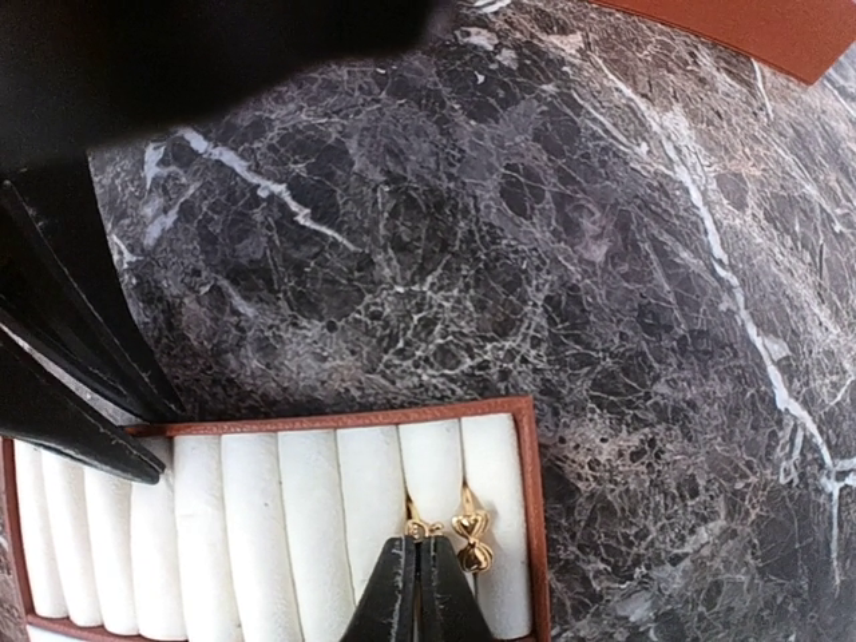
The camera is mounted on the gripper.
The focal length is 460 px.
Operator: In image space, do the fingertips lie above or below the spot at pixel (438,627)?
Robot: above
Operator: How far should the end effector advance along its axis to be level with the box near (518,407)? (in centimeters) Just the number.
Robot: 2.0
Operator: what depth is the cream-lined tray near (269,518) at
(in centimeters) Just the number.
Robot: 9.4
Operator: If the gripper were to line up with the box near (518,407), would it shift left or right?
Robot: right
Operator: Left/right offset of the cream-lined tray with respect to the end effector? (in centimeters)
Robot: 3.3 to the left
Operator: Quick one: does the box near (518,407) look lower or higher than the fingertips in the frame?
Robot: higher
